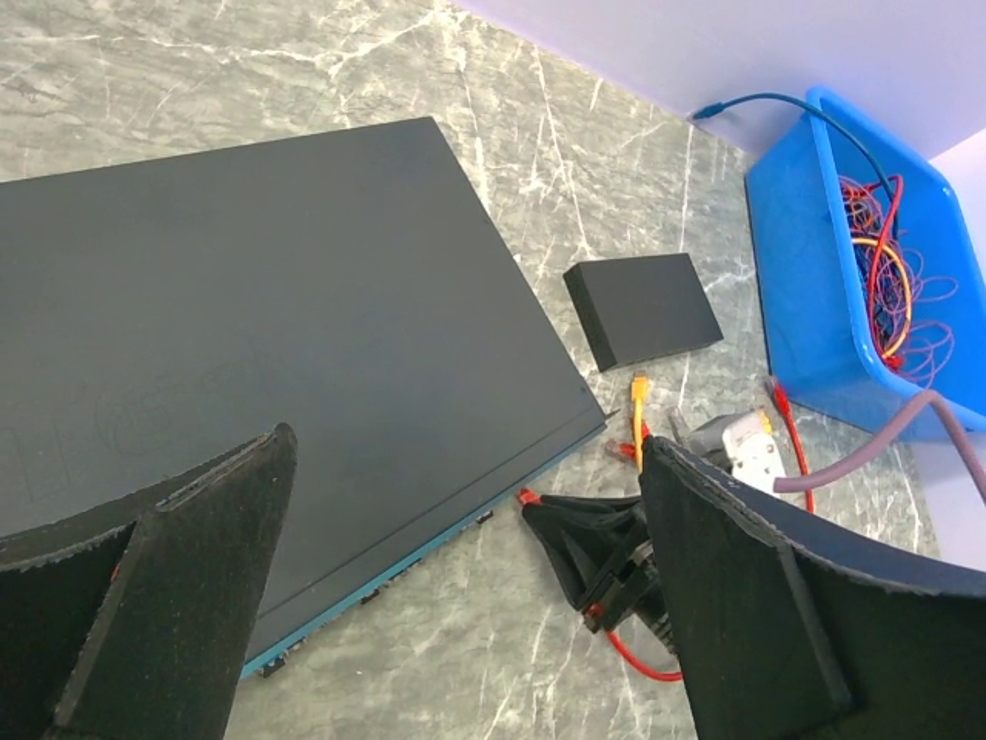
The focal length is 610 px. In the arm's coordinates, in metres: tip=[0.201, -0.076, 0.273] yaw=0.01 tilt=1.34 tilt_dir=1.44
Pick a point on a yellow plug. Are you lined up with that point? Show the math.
Yellow plug: pixel (638, 389)
Where the gripper would land if lowered straight down: (273, 549)
Gap right in the image ≈ 0.299 m
Gap up in the image ≈ 0.167 m
Image right, in the arm's axes = (cos(yaw), sin(yaw)) = (cos(0.01), sin(0.01)) = (1.000, 0.010)
Image up, in the arm's axes = (-sin(yaw), cos(yaw)) = (-0.010, 1.000)
Move = gap right · image right + gap up · image up = 0.299 · (1.000, 0.010) + 0.167 · (-0.010, 1.000) = (0.297, 0.170) m
New position = tip + move = (0.201, -0.076) + (0.297, 0.170) = (0.498, 0.094) m
Distance to move = √(0.297² + 0.170²) = 0.342 m
Lined up (within 0.02 m)? 0.342 ≥ 0.02, so no
